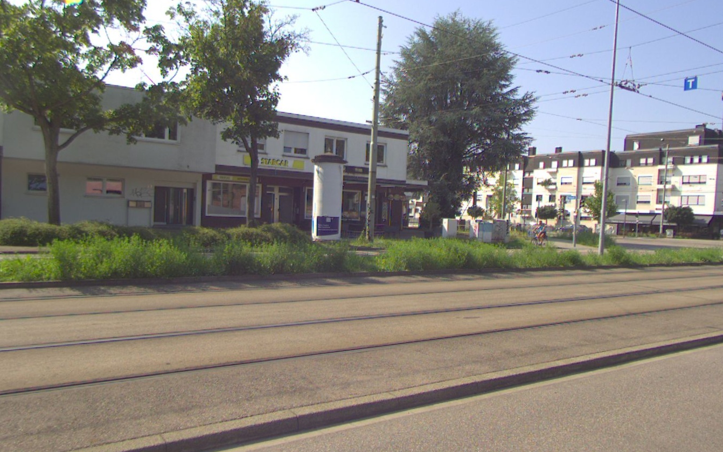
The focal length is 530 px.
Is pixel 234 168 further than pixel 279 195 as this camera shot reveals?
No

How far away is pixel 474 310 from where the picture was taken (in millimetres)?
8734

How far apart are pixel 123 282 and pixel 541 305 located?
7.54m

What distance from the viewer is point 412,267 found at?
46.0 ft

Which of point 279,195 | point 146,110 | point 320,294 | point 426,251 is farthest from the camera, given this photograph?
point 279,195

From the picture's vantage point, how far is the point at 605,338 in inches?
287

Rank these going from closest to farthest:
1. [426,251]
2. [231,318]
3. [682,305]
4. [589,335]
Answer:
[231,318], [589,335], [682,305], [426,251]

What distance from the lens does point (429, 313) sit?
835 cm

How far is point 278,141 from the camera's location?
30.9 m

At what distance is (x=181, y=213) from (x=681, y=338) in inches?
1050

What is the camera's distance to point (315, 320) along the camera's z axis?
720cm

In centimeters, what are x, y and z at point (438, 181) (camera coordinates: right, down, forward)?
(665, -369, 4732)

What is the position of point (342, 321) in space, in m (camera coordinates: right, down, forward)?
(-0.28, 1.27, 7.32)

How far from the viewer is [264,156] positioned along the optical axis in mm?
30373

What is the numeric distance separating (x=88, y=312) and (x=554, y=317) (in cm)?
689

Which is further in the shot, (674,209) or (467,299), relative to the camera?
(674,209)

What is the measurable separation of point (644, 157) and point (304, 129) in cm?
6954

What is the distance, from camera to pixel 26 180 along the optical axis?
24.8m

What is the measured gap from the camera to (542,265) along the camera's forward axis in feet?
56.4

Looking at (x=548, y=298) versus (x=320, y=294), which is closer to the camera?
(x=320, y=294)

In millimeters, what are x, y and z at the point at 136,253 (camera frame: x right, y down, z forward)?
(-4287, 498, 9698)

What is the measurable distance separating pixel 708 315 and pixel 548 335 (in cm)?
430

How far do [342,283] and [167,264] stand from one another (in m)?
3.56
